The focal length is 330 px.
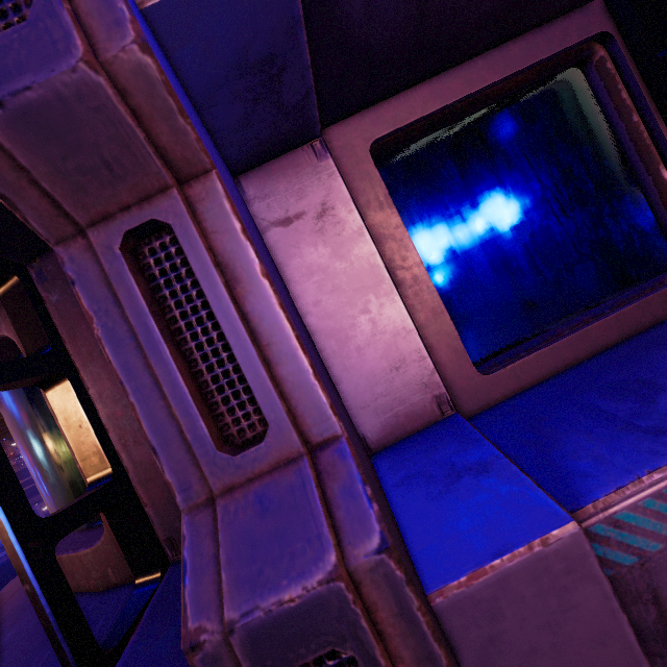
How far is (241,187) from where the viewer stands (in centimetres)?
130

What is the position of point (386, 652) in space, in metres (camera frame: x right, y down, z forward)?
(0.09, 0.55, 0.58)

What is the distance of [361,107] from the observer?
1.42 m

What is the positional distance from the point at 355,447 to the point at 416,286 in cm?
84

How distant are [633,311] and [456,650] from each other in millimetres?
1479

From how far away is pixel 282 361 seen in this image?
74cm

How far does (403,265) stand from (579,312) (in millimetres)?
936

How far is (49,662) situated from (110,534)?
1.44 ft

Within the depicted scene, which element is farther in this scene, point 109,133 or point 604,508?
point 604,508

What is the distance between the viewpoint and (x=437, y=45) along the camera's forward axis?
1.32 meters

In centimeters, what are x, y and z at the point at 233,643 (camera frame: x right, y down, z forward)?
(-17, 53, 57)

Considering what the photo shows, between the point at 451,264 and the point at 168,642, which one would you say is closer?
the point at 168,642

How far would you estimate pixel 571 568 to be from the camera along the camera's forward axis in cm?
76

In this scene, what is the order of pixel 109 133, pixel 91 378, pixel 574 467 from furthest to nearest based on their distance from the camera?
1. pixel 91 378
2. pixel 574 467
3. pixel 109 133

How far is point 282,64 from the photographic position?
101 cm

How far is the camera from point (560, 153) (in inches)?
64.2

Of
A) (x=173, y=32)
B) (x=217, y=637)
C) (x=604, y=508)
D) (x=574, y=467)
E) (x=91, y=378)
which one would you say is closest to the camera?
(x=217, y=637)

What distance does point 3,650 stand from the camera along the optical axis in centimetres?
154

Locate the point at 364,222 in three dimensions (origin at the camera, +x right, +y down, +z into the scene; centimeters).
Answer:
(12, -44, 132)

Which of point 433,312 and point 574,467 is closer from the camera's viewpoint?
point 574,467

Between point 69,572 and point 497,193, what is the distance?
2772mm

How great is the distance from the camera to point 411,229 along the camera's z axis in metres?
1.61

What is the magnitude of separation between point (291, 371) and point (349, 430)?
0.87 feet
